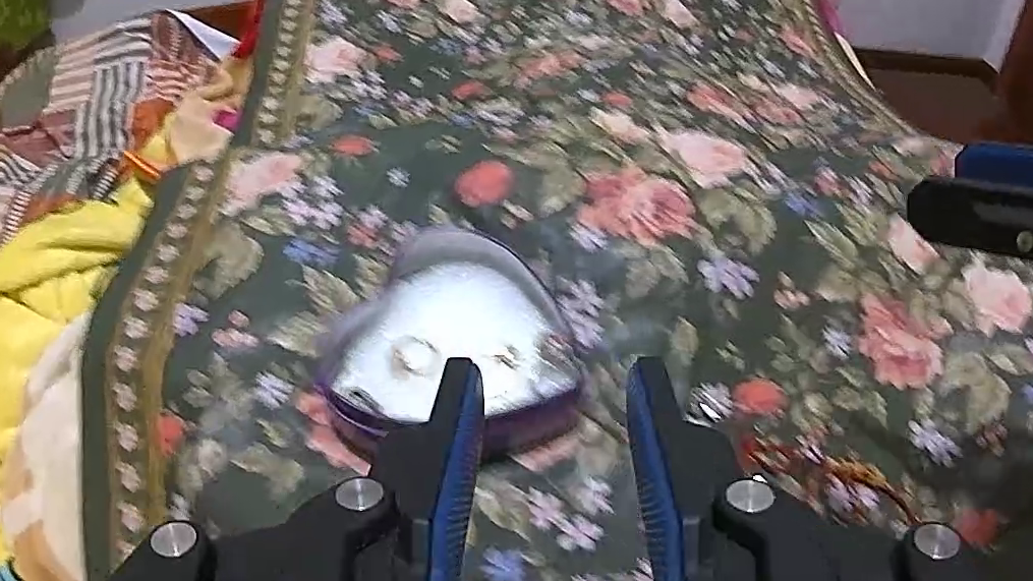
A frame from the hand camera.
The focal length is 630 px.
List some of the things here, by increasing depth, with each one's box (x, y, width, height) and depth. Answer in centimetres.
ring: [391, 336, 50, 40], 23.0 cm
ring: [536, 332, 38, 41], 23.1 cm
purple heart-shaped box: [314, 227, 269, 231], 25.5 cm

